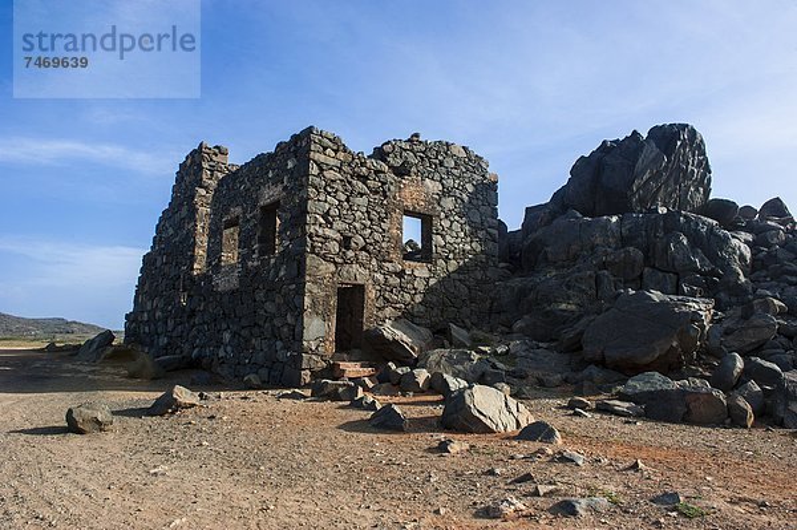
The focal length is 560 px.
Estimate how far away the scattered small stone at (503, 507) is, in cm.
420.7
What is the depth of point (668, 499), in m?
4.291
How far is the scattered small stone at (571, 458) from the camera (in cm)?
547.5
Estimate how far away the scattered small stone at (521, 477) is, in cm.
492.2
